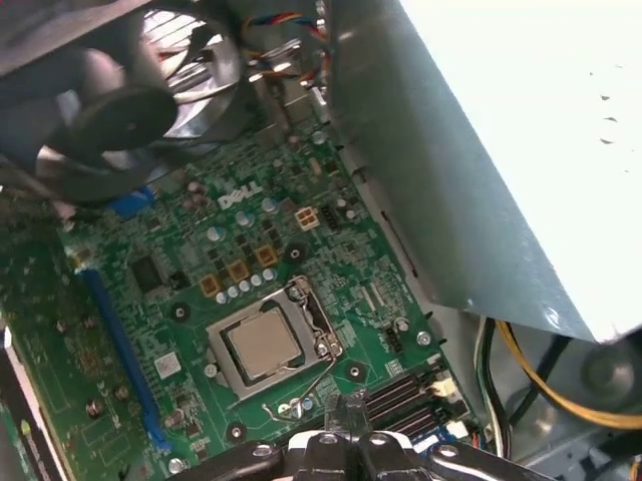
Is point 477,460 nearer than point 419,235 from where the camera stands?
Yes

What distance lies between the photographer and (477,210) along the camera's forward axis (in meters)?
0.111

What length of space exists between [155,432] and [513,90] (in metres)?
0.225

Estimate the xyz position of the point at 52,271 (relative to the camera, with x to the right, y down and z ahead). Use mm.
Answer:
(-136, 13, 201)

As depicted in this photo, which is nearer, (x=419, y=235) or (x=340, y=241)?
(x=419, y=235)

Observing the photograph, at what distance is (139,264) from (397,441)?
0.184 m

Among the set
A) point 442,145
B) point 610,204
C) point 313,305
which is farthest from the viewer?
point 313,305

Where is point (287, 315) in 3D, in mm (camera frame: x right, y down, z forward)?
(-18, 39, 227)

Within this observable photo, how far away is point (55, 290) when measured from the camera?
19.5 cm

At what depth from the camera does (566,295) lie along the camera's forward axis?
0.088m

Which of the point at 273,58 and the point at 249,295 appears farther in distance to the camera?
the point at 249,295

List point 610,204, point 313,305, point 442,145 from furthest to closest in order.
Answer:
point 313,305 > point 442,145 > point 610,204

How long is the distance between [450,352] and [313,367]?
82 millimetres

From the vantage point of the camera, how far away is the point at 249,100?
16.6 cm

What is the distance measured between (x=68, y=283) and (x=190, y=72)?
127mm

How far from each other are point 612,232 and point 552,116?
0.097 ft

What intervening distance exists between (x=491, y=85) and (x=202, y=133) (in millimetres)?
130

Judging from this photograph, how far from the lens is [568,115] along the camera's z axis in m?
0.090

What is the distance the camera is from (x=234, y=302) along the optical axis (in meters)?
0.230

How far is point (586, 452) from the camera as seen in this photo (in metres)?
0.223

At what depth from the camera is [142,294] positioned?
0.231 metres

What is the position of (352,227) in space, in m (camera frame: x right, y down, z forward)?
(0.019, -0.011, 0.233)

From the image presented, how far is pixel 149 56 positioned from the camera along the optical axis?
13.5 cm
